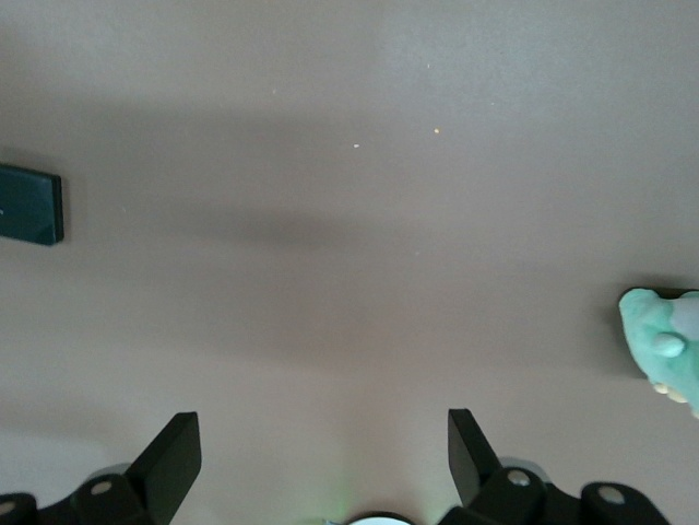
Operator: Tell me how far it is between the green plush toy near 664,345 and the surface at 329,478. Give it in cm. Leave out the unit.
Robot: 46.9
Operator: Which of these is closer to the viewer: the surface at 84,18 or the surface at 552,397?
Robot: surface at 84,18
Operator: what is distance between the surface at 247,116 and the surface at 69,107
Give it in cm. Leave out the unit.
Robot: 19.1
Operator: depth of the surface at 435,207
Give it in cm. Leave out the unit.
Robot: 46.1
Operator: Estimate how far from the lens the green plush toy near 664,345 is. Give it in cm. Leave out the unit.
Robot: 40.9
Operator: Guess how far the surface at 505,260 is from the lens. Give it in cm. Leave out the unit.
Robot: 47.9
